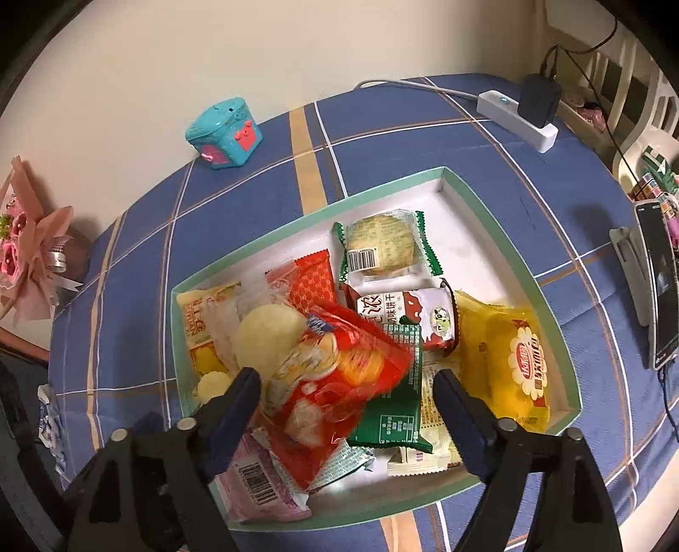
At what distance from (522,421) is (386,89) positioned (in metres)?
0.448

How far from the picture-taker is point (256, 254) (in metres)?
0.222

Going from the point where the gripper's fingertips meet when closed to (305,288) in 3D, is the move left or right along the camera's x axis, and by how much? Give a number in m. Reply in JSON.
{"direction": "left", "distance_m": 0.031}

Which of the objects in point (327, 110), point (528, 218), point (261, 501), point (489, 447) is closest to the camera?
point (489, 447)

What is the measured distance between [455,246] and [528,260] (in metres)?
0.070

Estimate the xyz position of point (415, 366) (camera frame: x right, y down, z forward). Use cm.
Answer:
(3.8, 3.6, 13.1)

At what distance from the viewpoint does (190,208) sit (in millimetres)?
302

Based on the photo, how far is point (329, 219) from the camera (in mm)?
217

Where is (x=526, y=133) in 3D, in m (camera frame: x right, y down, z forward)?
(0.228, -0.207, 0.216)

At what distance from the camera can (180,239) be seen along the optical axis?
0.283 meters

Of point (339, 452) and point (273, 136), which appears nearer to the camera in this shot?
point (339, 452)

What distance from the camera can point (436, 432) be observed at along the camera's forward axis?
14.0 centimetres

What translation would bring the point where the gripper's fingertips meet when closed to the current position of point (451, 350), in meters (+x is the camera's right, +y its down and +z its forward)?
(0.068, -0.003, 0.027)

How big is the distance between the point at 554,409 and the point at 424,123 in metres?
0.333

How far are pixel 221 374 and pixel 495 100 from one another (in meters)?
0.425

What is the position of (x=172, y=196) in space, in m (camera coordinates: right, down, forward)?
(-0.277, -0.167, 0.333)

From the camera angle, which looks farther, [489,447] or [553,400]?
[553,400]

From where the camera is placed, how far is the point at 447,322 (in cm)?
15.6

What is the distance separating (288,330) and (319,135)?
266 mm

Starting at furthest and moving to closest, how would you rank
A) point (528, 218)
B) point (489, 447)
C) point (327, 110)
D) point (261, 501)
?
point (327, 110) > point (528, 218) > point (261, 501) > point (489, 447)

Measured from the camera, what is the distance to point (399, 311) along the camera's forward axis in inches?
6.54

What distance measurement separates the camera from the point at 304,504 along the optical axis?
0.139 meters

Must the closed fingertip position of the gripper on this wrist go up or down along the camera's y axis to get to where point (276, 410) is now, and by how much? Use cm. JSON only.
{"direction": "down", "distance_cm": 2.1}

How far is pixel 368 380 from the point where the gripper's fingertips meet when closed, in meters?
0.018

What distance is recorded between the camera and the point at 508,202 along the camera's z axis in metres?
0.203

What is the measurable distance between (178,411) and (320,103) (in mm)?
462

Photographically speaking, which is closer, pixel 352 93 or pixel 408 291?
pixel 408 291
